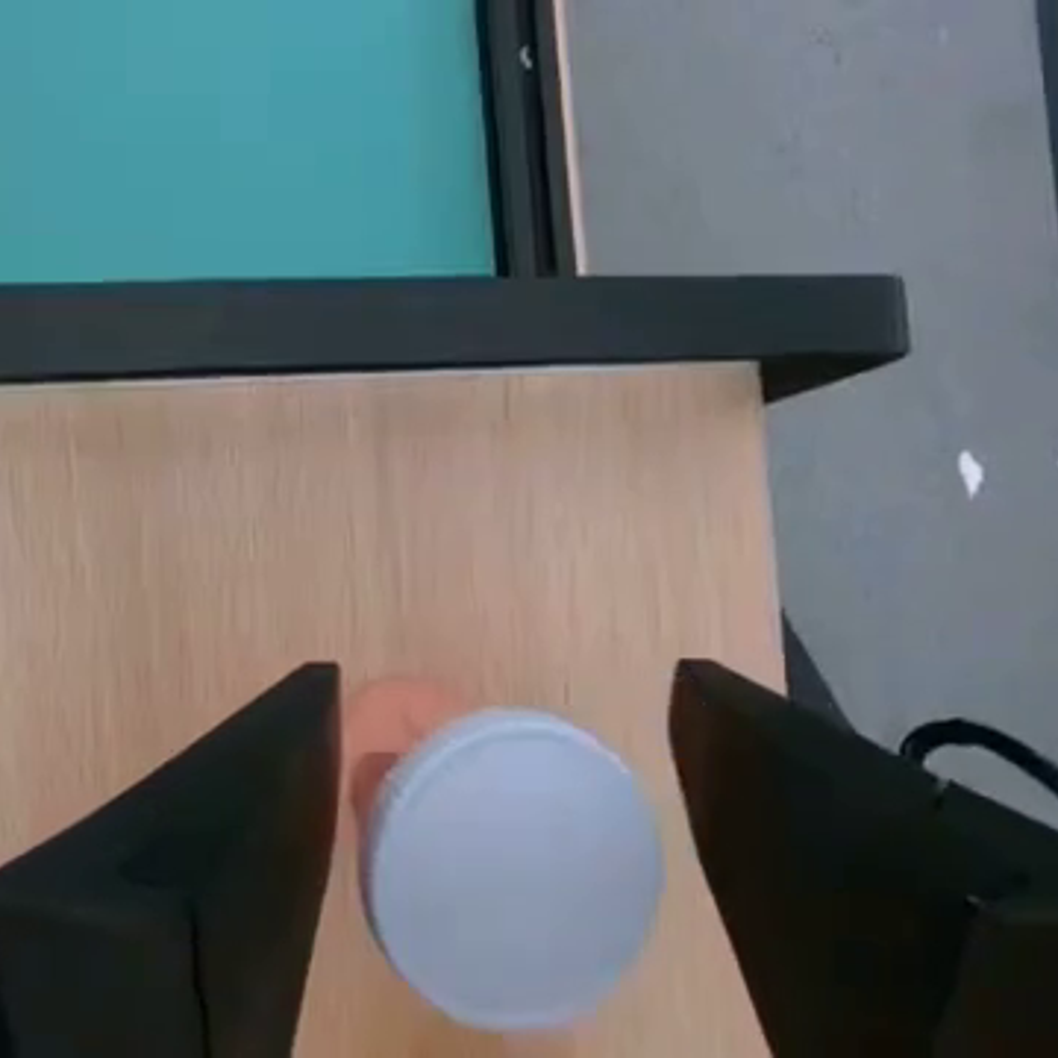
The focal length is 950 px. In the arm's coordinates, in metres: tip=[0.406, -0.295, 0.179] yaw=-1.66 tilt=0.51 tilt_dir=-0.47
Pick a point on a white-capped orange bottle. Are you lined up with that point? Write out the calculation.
White-capped orange bottle: pixel (515, 865)
Spot straight below the gripper: (504, 694)
Error right in the image ~ -0.007 m
Error up in the image ~ -0.014 m
Image right, in the arm's axes = (cos(yaw), sin(yaw)) = (cos(-1.66), sin(-1.66)) = (-0.089, -0.996)
Image up, in the arm's axes = (-sin(yaw), cos(yaw)) = (0.996, -0.089)
Move = error right * image right + error up * image up = -0.007 * (-0.089, -0.996) + (-0.014) * (0.996, -0.089) = (-0.013, 0.008) m
New position = tip + move = (0.406, -0.295) + (-0.013, 0.008) = (0.393, -0.287) m
Distance to move = sqrt((-0.013)**2 + 0.008**2) = 0.015 m
Lined up (within 0.02 m)? 0.015 < 0.02, so yes
